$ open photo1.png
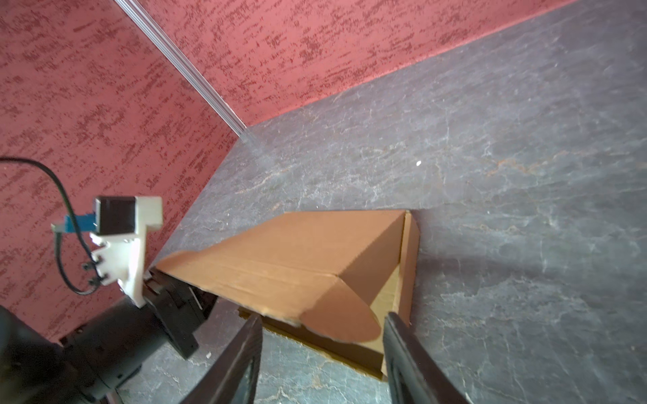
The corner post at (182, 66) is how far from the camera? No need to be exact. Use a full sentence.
Judging by eye, the corner post at (182, 66) is 74 centimetres from the camera.
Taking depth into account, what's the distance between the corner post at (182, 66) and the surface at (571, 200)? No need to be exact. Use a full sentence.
The direct distance between the corner post at (182, 66) and the surface at (571, 200) works out to 95 centimetres.
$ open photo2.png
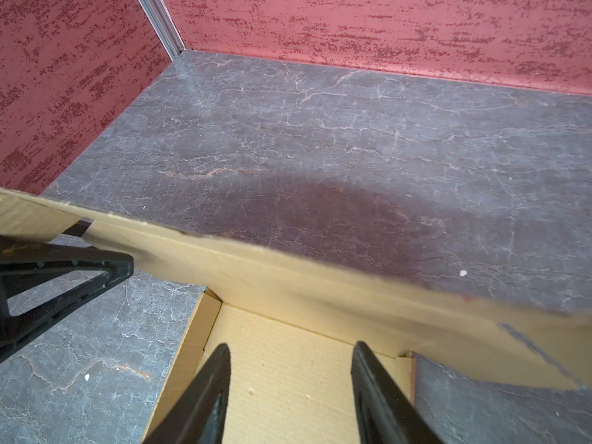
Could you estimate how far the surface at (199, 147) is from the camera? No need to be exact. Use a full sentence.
The surface at (199, 147) is at a depth of 42 centimetres.
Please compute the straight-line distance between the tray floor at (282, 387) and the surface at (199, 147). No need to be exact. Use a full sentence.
Taking depth into account, the tray floor at (282, 387) and the surface at (199, 147) are 36 centimetres apart.
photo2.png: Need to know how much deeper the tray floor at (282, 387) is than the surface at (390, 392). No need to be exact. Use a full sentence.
Depth-wise, the tray floor at (282, 387) exceeds the surface at (390, 392) by 17 centimetres.
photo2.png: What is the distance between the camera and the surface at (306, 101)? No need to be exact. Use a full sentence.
The surface at (306, 101) lies at roughly 43 centimetres from the camera.
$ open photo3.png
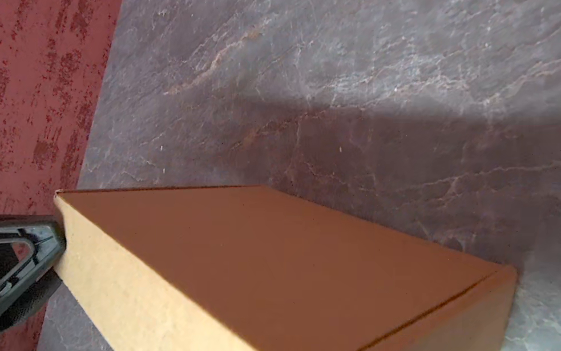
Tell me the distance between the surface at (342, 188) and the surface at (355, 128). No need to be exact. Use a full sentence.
The estimated distance from the surface at (355, 128) to the surface at (342, 188) is 4 centimetres.
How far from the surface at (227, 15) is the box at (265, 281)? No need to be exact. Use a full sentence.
Measured point to point, the box at (265, 281) and the surface at (227, 15) are 36 centimetres apart.
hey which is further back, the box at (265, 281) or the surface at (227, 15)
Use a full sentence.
As for the box at (265, 281) and the surface at (227, 15), the farther away is the surface at (227, 15).
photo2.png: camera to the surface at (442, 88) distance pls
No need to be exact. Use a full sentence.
The distance between the camera and the surface at (442, 88) comes out to 38 centimetres.
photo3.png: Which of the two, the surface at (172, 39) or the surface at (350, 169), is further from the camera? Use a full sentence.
Depth comparison of the surface at (172, 39) and the surface at (350, 169): the farther is the surface at (172, 39).
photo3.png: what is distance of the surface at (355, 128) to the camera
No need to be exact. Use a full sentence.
The surface at (355, 128) has a depth from the camera of 27 centimetres.
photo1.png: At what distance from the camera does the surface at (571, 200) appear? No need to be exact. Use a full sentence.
The depth of the surface at (571, 200) is 21 centimetres.
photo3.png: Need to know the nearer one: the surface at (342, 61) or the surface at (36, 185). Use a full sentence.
Weighing the surface at (342, 61) against the surface at (36, 185) for camera distance, the nearer is the surface at (342, 61).
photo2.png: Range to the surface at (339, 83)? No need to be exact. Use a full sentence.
The camera sees the surface at (339, 83) at a depth of 43 centimetres.
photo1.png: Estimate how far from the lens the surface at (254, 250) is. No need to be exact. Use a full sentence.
The depth of the surface at (254, 250) is 22 centimetres.
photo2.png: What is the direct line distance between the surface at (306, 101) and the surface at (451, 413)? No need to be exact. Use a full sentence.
The actual distance between the surface at (306, 101) and the surface at (451, 413) is close to 42 centimetres.
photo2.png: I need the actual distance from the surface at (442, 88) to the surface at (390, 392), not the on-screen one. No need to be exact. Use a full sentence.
distance from the surface at (442, 88) to the surface at (390, 392) is roughly 43 centimetres
